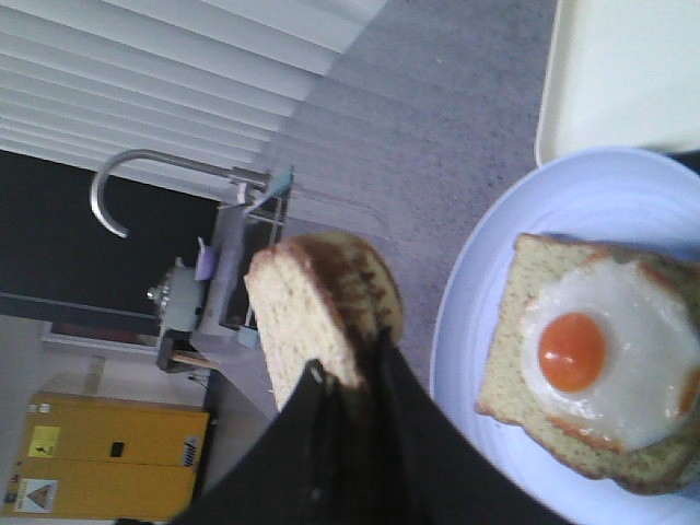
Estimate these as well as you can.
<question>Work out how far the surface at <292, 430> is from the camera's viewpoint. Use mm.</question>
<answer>83 mm</answer>
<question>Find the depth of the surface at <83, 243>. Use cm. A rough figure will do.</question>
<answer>178 cm</answer>
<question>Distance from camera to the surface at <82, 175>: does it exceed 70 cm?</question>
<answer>yes</answer>
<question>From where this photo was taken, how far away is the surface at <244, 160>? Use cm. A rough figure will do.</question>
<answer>145 cm</answer>
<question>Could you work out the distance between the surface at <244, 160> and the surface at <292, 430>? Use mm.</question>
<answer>1422 mm</answer>
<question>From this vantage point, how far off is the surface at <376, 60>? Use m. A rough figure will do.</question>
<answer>0.70 m</answer>
